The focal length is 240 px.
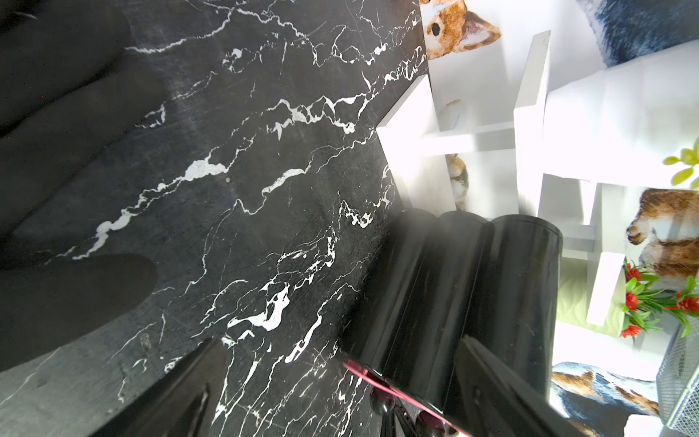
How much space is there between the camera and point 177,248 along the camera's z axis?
6.30 inches

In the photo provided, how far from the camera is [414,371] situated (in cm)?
23.4

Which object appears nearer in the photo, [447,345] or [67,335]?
[67,335]

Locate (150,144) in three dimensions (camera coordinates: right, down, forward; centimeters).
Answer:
(-11.5, -3.9, 14.6)

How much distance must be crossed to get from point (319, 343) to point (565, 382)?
2.450 ft

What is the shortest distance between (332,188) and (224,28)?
0.151 meters

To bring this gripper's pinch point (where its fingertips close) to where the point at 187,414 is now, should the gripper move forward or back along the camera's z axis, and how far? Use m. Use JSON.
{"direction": "back", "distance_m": 0.021}

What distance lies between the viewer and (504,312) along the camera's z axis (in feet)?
0.718

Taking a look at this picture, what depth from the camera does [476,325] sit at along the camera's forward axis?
0.228 meters

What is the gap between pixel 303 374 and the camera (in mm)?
248

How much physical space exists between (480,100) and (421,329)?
385 mm

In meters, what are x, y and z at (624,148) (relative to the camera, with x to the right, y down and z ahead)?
(0.266, -0.057, 0.229)

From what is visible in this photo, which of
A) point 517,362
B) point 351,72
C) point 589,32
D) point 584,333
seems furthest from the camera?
point 584,333

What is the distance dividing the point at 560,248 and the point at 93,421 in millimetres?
386

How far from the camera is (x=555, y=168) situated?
0.286 meters

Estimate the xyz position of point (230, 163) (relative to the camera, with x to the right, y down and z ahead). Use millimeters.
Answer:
(-82, -35, 182)

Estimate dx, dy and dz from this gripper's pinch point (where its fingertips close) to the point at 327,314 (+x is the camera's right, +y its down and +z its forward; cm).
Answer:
(-1.6, 5.4, 17.4)

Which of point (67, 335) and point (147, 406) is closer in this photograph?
point (147, 406)

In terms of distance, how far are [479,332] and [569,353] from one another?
57.4 cm

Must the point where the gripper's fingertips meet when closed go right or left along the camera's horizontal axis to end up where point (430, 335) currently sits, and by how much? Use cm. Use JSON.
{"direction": "right", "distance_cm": 8.8}

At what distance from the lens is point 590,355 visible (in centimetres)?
54.0

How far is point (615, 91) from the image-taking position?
0.745ft

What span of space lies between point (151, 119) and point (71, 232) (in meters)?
0.070

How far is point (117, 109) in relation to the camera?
0.396ft

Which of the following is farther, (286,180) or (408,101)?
(408,101)

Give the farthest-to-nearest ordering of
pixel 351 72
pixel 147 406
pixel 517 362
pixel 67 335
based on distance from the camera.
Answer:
pixel 351 72, pixel 517 362, pixel 67 335, pixel 147 406

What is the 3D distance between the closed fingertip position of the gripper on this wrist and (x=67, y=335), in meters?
0.113
